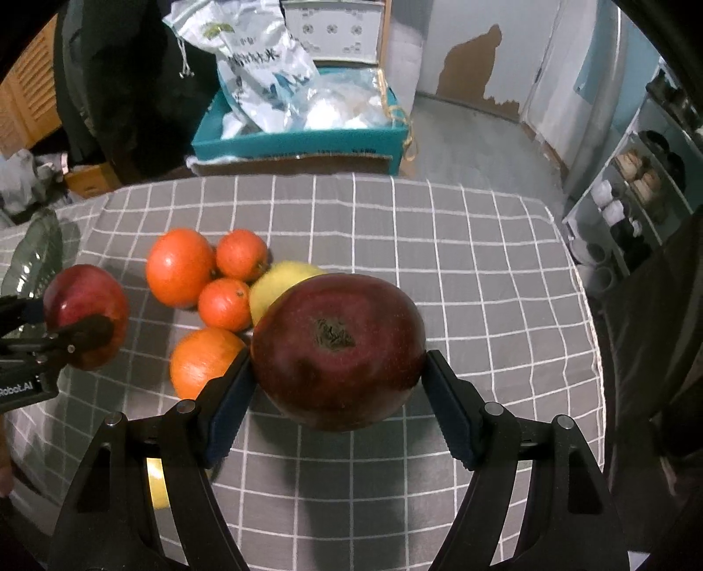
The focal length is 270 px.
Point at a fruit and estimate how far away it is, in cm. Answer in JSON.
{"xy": [338, 349], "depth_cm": 8.2}
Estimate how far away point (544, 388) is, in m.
0.179
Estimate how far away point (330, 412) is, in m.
0.083
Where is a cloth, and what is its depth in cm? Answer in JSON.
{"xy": [511, 324], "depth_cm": 21.3}
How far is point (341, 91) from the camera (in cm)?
36.0
